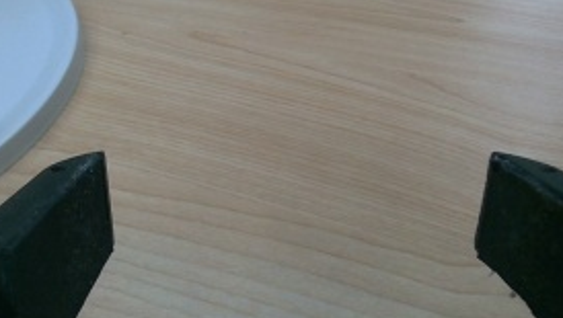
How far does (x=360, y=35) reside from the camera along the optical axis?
240 mm

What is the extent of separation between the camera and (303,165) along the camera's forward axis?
0.601ft

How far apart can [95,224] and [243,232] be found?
3.13 inches

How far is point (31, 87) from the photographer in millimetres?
190

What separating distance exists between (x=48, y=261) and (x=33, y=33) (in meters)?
0.19

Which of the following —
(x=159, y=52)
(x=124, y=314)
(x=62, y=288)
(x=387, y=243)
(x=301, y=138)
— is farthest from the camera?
(x=159, y=52)

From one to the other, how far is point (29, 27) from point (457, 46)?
222 millimetres

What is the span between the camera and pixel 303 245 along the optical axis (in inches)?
6.32

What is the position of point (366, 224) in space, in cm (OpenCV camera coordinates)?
(3.1, 2.4, 16.7)

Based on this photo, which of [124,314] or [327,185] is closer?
[124,314]

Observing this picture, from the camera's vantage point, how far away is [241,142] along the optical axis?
0.620 feet

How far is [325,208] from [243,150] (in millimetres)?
42

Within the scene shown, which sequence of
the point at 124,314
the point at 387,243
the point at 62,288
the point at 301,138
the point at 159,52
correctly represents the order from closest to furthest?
the point at 62,288, the point at 124,314, the point at 387,243, the point at 301,138, the point at 159,52

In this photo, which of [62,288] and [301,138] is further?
[301,138]

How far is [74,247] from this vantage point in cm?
7.9

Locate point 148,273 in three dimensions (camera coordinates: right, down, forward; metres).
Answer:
(-0.045, 0.039, 0.150)

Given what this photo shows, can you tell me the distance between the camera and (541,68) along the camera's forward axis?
0.23 metres

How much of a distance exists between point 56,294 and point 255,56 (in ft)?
0.56

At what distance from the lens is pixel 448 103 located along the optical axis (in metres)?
0.21

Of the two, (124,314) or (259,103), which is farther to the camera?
(259,103)

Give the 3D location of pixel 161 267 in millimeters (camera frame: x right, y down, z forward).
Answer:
(-41, 37, 152)

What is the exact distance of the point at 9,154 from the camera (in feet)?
0.57

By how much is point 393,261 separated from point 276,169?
56mm
